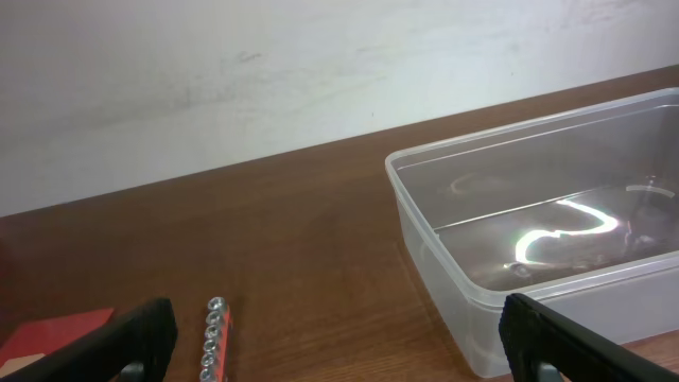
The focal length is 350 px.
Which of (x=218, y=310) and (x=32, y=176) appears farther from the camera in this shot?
(x=32, y=176)

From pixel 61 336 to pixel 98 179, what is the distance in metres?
0.344

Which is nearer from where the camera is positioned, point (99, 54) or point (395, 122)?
point (99, 54)

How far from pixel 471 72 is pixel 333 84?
0.250 m

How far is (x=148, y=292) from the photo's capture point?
1.214ft

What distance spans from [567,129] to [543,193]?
0.236ft

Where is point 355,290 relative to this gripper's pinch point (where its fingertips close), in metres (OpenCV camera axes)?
(0.015, 0.059, 0.230)

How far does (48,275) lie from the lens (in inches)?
16.85

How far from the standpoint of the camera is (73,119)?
0.539m

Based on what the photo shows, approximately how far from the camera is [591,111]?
13.07 inches

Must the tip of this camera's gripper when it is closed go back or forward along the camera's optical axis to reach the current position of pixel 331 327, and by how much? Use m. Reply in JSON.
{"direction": "forward", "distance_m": 0.199}

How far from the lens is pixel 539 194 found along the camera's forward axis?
14.63 inches

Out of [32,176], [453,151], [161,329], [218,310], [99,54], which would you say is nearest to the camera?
[161,329]

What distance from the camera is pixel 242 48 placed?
0.534 m

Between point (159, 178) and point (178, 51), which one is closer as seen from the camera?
point (178, 51)

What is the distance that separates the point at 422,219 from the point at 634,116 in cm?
27.1

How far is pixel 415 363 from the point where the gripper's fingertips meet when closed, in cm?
19.3

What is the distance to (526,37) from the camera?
0.601m

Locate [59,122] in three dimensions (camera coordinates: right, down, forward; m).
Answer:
(-0.444, -0.109, 0.539)

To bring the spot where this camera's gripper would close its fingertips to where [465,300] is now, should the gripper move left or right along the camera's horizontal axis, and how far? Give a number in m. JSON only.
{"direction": "right", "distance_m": 0.073}

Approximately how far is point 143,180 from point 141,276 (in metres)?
0.268

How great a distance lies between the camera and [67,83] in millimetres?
515

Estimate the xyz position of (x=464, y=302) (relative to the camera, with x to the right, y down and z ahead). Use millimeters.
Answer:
(74, 66, 205)

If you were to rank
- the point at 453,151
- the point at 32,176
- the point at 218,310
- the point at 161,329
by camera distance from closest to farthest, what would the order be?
the point at 161,329
the point at 218,310
the point at 453,151
the point at 32,176

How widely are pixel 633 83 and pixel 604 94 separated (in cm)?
8.2

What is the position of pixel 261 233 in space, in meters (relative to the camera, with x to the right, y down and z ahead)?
(-0.098, 0.052, 0.426)

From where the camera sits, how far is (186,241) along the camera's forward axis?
1.444ft
